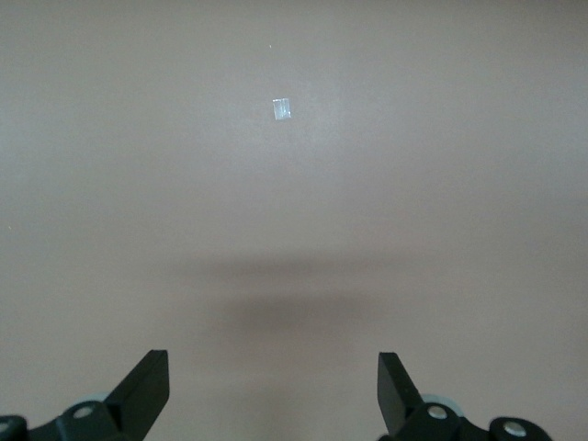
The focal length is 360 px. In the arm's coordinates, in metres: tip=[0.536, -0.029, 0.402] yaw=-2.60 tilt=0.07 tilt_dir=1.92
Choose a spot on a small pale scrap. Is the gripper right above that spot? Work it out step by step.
Small pale scrap: at (282, 103)
Where the gripper would land: (293, 224)
Error right in the picture ≈ -0.015 m
Error up in the picture ≈ 0.185 m
Picture right, in the arm's axes = (cos(yaw), sin(yaw)) = (cos(-2.60), sin(-2.60)) = (-0.857, -0.516)
Picture up, in the arm's axes = (-sin(yaw), cos(yaw)) = (0.516, -0.857)
Move = error right * picture right + error up * picture up = -0.015 * (-0.857, -0.516) + 0.185 * (0.516, -0.857) = (0.108, -0.151) m
Target = tip + move = (0.536, -0.029) + (0.108, -0.151) = (0.644, -0.180) m
Distance to move = sqrt(0.108^2 + (-0.151)^2) = 0.186 m
Lined up (within 0.02 m)? 0.186 >= 0.02, so no
